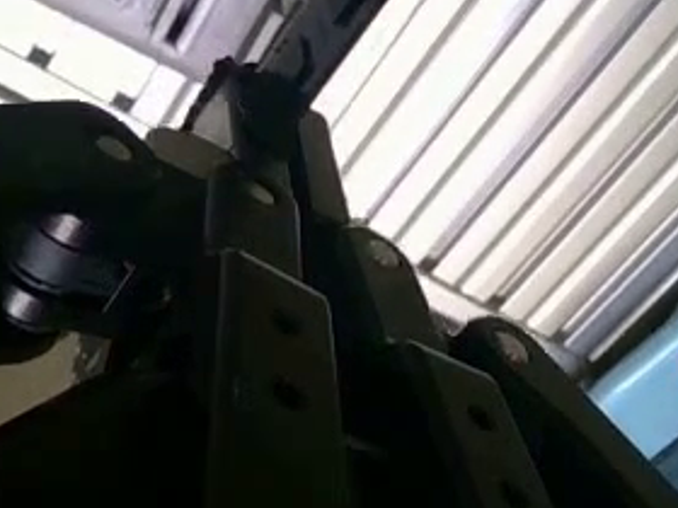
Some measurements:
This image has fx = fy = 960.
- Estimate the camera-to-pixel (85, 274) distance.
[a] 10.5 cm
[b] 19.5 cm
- a
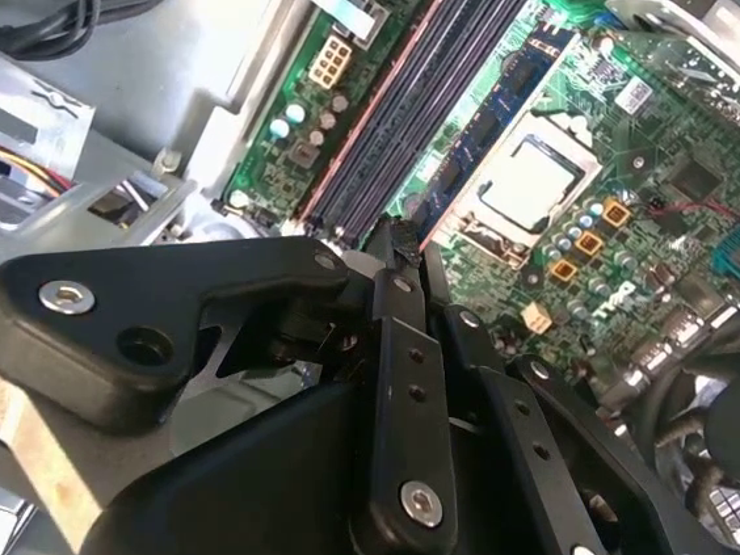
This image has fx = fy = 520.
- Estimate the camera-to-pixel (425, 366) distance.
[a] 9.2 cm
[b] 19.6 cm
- a
